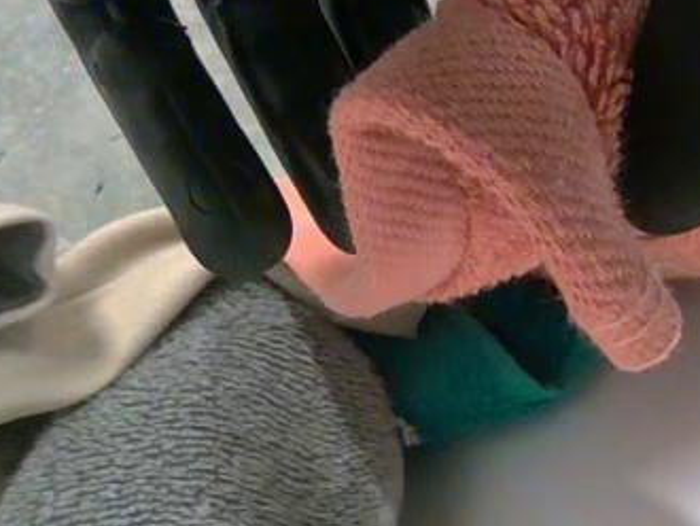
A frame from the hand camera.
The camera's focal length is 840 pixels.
range to point (x=673, y=372) - 230 millimetres
depth order point (x=357, y=397) vs point (x=230, y=503) - farther - Point (x=357, y=397)
distance from point (x=230, y=503) to point (x=357, y=397) - 50 millimetres
camera range to point (x=153, y=505) - 185 millimetres
